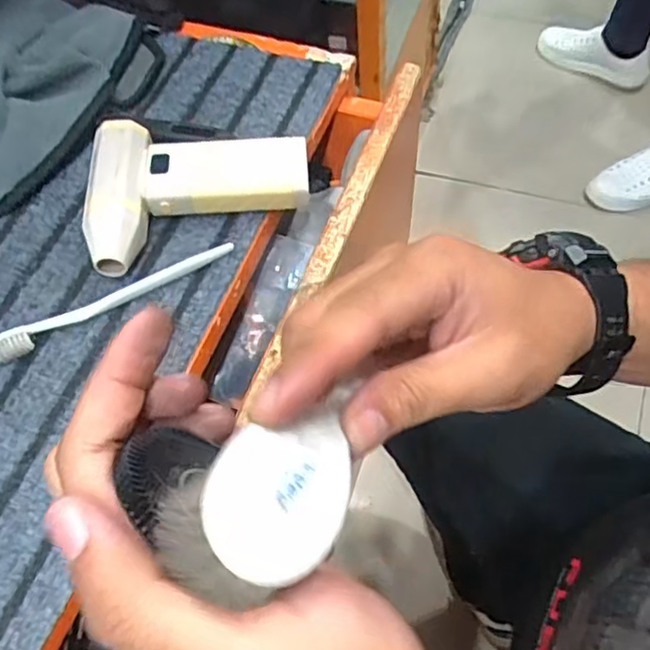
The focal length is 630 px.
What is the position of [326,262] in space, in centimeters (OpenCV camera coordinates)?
(0.1, -3.8, 39.9)

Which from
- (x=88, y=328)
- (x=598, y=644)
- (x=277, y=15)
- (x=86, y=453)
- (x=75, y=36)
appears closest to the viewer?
(x=86, y=453)

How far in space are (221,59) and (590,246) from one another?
0.346 metres

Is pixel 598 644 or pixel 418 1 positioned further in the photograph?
pixel 418 1

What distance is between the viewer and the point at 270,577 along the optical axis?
0.454 ft

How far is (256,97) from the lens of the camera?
47.7 cm

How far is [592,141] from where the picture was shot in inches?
58.71

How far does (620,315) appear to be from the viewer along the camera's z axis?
0.873ft

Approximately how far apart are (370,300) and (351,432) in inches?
1.69

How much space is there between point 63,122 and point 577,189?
122.2cm

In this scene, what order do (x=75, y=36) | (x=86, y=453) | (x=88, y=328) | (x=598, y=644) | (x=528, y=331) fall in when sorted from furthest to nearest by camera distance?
(x=75, y=36)
(x=88, y=328)
(x=598, y=644)
(x=528, y=331)
(x=86, y=453)

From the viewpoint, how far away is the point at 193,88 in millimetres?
488

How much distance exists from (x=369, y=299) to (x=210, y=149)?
259 mm

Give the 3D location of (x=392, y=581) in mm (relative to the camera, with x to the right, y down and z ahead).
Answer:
(112, 426, 1008)

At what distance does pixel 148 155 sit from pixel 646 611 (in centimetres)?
38.8

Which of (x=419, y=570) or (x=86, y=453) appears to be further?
(x=419, y=570)

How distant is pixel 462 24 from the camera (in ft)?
5.699

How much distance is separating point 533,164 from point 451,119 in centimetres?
25.1

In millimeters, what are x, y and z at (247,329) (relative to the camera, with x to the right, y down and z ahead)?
(-56, 4, 462)

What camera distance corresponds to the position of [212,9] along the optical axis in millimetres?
754

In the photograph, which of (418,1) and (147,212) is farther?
(418,1)

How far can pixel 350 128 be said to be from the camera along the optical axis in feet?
1.686

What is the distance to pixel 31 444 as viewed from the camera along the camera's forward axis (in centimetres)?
34.4
